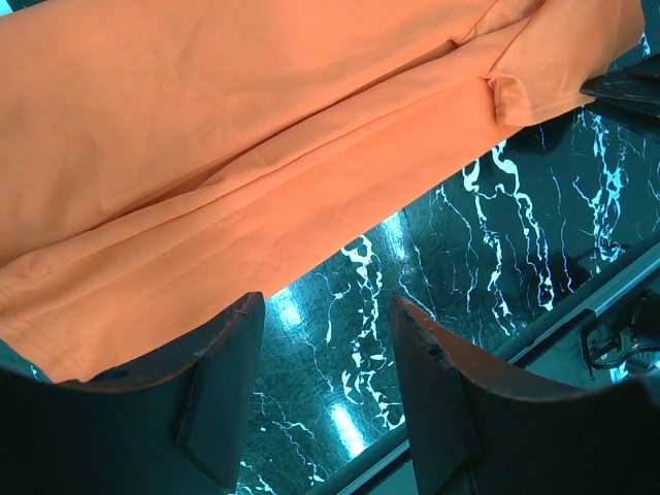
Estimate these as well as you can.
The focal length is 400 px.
Need to know the nearer one: the spot at (227, 217) or the spot at (206, 434).
=> The spot at (206, 434).
Range to the spot at (429, 213)?
=> 34.5 cm.
What depth would a depth sensor at the camera report for the spot at (448, 248)?
=> 36.0 cm.
How far off is the spot at (354, 207) from whoever took this picture?
=> 30.6 cm.
